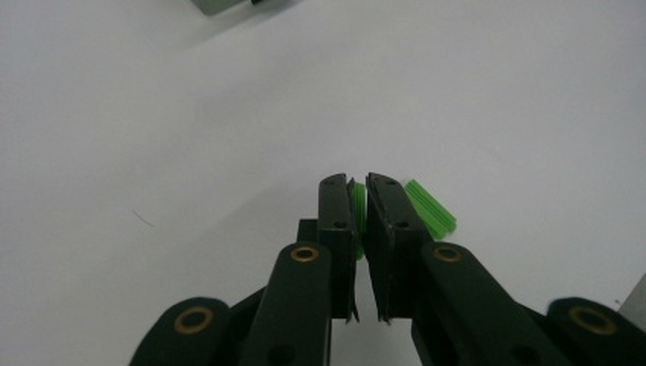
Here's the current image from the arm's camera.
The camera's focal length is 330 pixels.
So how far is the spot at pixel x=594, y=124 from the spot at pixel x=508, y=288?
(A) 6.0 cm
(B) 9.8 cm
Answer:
(B) 9.8 cm
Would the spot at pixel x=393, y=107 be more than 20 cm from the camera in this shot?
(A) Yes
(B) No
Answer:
(B) No
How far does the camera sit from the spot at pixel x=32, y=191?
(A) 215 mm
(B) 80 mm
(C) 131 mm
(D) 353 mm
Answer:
(C) 131 mm
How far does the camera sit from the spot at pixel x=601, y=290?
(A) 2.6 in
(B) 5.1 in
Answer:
(B) 5.1 in
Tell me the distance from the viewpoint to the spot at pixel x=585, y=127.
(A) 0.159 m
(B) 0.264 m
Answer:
(A) 0.159 m
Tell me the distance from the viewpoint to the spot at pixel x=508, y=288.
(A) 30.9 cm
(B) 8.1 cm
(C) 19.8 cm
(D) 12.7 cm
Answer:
(D) 12.7 cm
